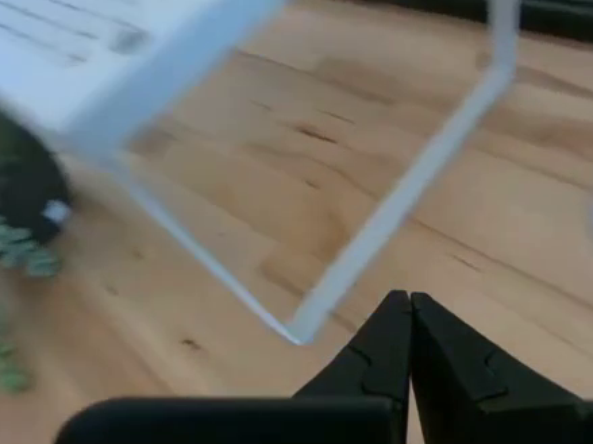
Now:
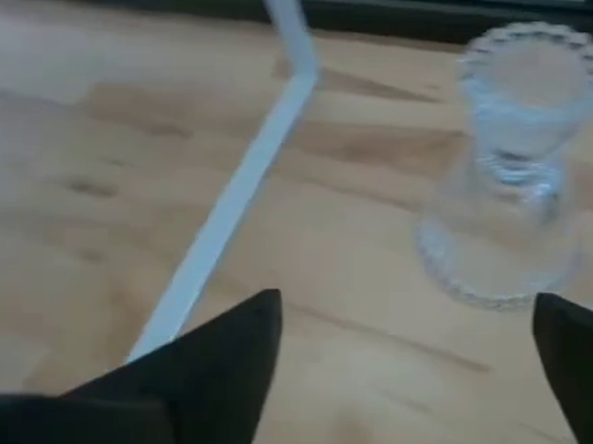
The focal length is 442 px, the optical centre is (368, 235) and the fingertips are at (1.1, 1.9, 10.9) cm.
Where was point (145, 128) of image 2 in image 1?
[359, 94]
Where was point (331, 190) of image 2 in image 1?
[517, 166]
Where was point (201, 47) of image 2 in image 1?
[414, 36]
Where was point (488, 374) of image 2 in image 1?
out of view
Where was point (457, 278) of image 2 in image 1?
out of view
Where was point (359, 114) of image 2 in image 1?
[547, 106]
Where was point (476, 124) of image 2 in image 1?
out of view
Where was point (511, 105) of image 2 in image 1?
out of view
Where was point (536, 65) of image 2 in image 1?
out of view
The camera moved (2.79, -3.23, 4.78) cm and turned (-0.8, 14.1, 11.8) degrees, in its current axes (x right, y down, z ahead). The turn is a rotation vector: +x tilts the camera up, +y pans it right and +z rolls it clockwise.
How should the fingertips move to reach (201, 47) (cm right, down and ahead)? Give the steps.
Same point in image 1: (414, 36)
Lens distortion: small
Without the rotation = (414, 36) rotated by (0.8, -14.1, -11.8) degrees = (262, 31)
Shift in x = 262 − 201 = 61 px
Pixels from centre = 262 − 368 = -106 px
Depth = (focal length × move right − pixels from centre × move ahead) / shift = (442 × 2.79 − (-106) × 4.78) / 61 = (1233.18 − (-506.68)) / 61 = 1739.86 / 61 = 28.5 cm
Right of the camera = (x − centre x) × depth / focal length = (201 − 368) × 28.5 / 442 = -10.8 cm
Down from the camera = (y − centre y) × depth / focal length = (47 − 235) × 28.5 / 442 = -12.1 cm
From the fingertips = (right, down, depth) − fingertips = (-10.8, -12.1, 28.5) − (1.1, 1.9, 10.9) = (-11.9, -14.0, 17.6) cm
Between the fingers? no
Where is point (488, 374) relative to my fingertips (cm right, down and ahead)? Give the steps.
Same point in image 1: out of view, so can't triangulate
Estimated depth ≈ 16.2 cm
Right of the camera = (x − centre x) × depth / focal length = (488 − 368) × 16.2 / 442 = 4.4 cm
Down from the camera = (y − centre y) × depth / focal length = (374 − 235) × 16.2 / 442 = 5.1 cm
From the fingertips = (right, down, depth) − fingertips = (4.4, 5.1, 16.2) − (1.1, 1.9, 10.9) = (3.3, 3.2, 5.3) cm
Between the fingers? no
